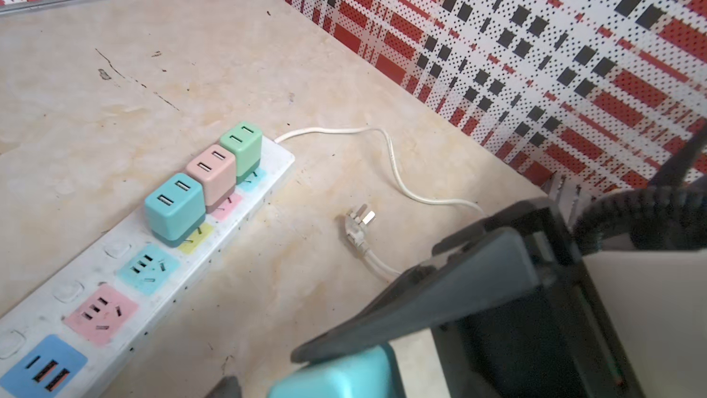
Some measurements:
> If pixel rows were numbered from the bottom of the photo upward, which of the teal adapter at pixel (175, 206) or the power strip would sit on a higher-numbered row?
the teal adapter
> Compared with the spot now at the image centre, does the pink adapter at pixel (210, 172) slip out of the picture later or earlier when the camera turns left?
later
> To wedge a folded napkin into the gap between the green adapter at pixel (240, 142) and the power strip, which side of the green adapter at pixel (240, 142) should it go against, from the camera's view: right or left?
left
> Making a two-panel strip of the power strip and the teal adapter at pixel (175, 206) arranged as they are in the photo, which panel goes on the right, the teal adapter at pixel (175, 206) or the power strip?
the teal adapter
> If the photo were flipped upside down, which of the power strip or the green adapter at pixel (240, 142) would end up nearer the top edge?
the power strip
